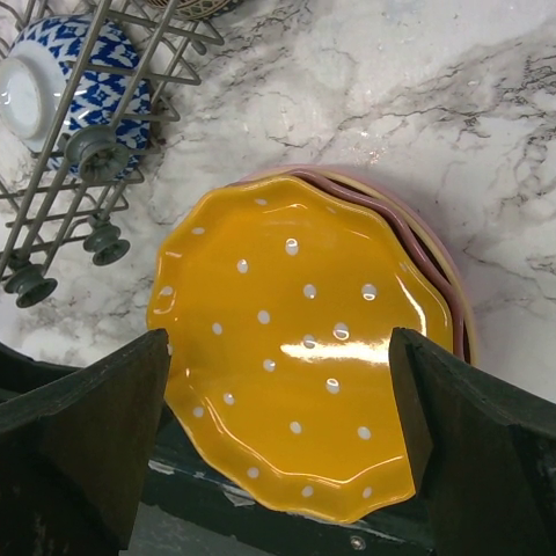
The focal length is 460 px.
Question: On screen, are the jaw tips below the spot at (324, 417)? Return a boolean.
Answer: false

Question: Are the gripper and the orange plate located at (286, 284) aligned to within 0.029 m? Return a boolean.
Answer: false

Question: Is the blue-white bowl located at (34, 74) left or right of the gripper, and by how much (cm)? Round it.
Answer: left by 15 cm

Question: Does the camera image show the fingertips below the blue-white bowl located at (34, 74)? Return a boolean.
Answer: true

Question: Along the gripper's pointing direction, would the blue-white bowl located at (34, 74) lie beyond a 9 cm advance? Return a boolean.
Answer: true

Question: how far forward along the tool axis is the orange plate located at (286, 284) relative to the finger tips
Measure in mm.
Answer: ~82 mm

